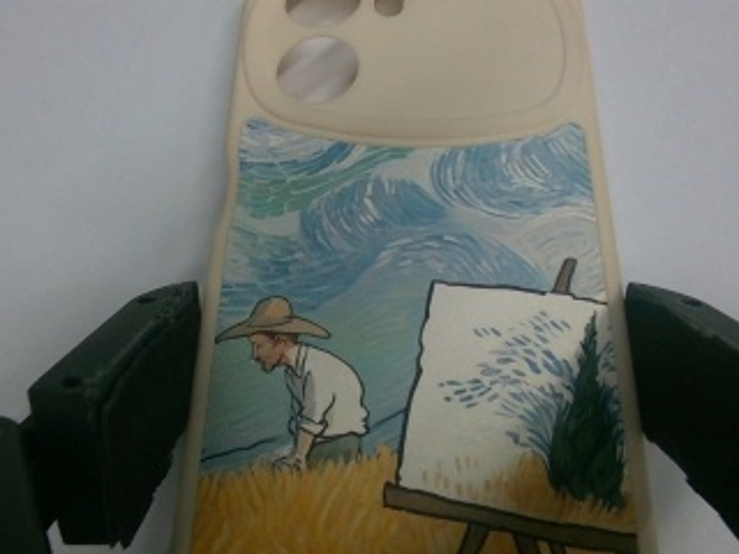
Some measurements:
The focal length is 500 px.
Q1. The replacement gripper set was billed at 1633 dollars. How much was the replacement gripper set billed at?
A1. 1633 dollars

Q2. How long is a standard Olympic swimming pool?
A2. 50 metres

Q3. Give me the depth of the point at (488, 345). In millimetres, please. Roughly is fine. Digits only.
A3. 83

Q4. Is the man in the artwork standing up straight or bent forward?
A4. Bent forward

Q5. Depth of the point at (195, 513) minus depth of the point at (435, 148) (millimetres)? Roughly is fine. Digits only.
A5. -20

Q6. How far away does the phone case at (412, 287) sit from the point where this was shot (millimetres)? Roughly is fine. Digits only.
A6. 87

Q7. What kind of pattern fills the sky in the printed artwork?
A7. Swirling blue brushstrokes

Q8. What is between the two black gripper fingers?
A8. A beige phone case

